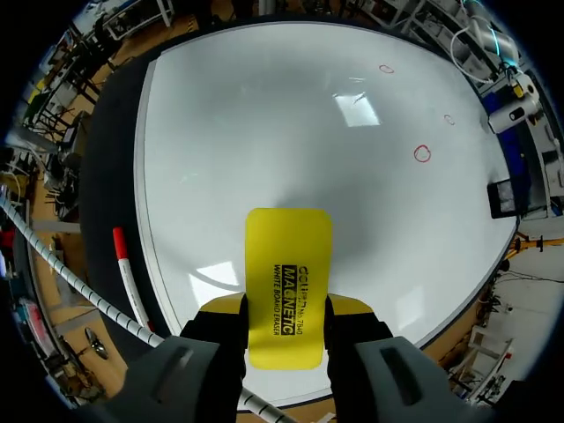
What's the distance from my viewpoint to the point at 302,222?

0.096 m

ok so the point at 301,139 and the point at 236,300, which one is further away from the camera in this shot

The point at 301,139

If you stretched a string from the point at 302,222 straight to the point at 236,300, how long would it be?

0.054 m

